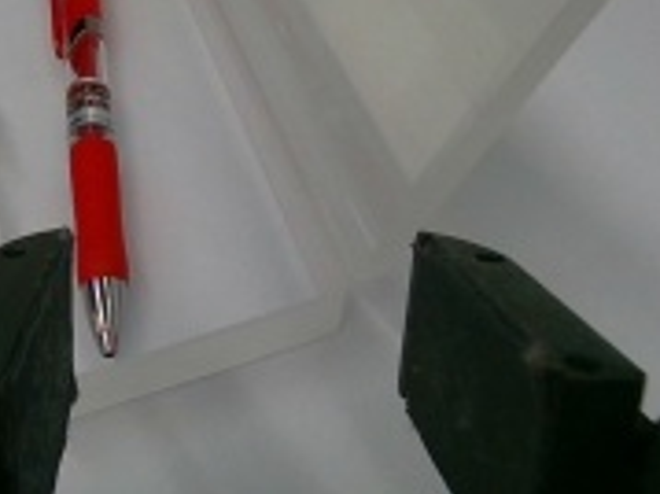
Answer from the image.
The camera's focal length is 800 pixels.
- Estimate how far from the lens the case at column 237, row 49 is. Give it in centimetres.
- 21.6 cm.
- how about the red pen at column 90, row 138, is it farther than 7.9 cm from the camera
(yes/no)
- Yes.
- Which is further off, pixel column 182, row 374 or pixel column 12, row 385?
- Pixel column 182, row 374.
